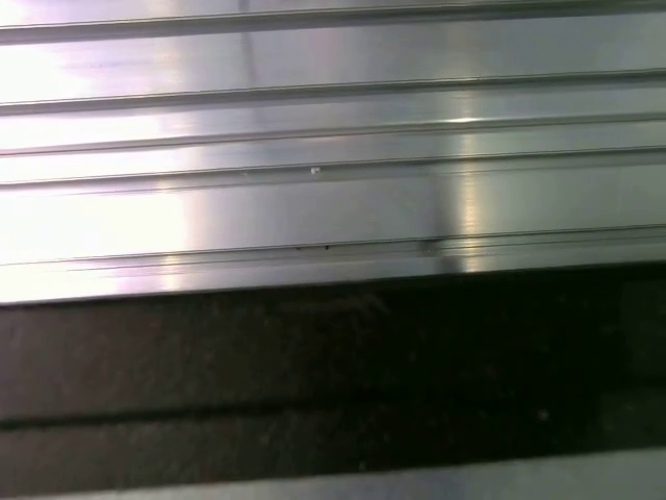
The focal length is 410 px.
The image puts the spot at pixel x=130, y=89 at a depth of 8.3 inches.
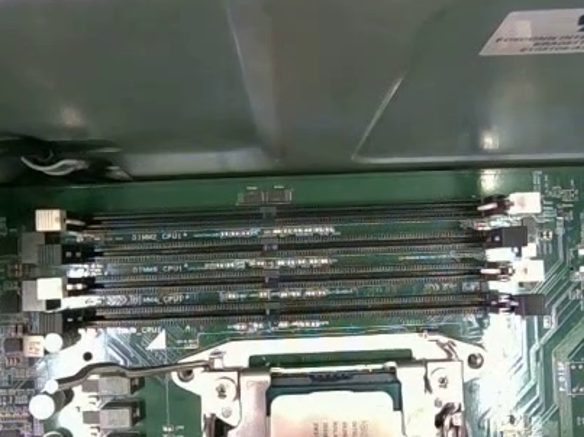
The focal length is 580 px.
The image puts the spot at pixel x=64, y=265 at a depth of 6.7 inches.
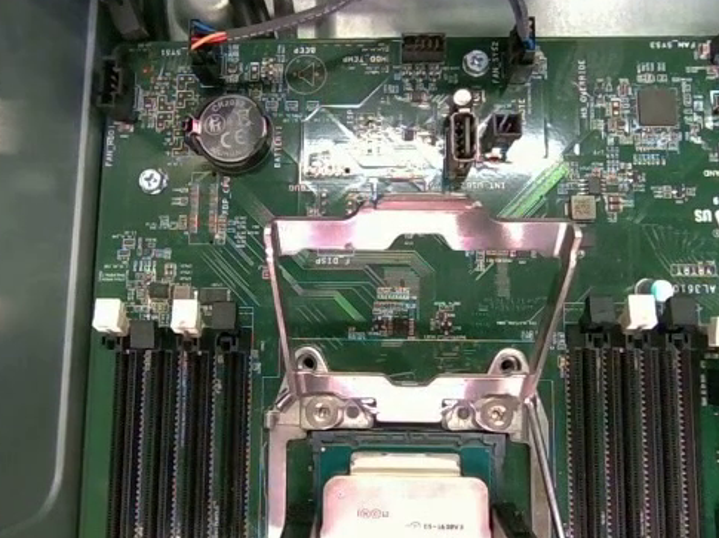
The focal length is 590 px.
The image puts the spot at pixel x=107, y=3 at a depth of 6.4 inches.
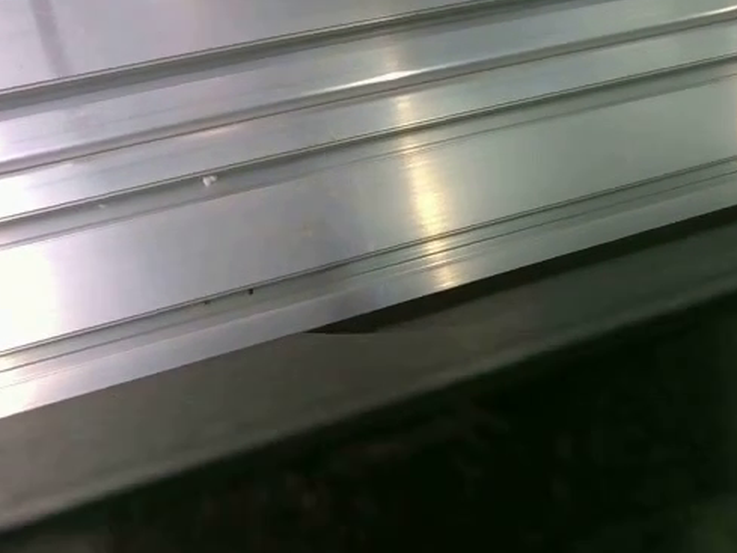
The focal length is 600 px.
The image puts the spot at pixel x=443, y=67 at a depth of 8.7 inches.
